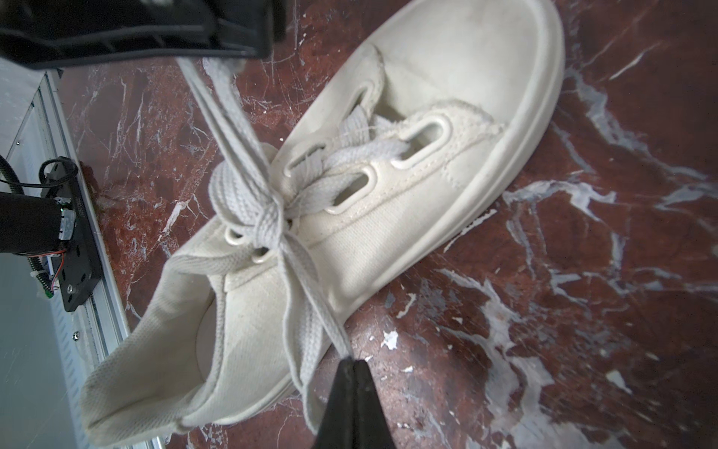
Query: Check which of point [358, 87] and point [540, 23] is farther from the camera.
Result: point [358, 87]
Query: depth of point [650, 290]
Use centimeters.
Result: 10.2 cm
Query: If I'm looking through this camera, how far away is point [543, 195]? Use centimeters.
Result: 12.0 cm
